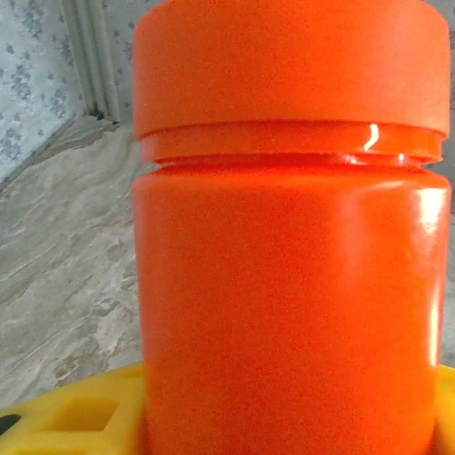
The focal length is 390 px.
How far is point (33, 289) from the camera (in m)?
0.44
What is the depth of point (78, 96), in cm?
66.1
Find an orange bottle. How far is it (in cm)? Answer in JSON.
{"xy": [293, 215], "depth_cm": 4.6}
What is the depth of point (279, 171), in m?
0.05
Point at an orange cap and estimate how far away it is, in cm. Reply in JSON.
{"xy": [228, 61], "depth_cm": 4.5}
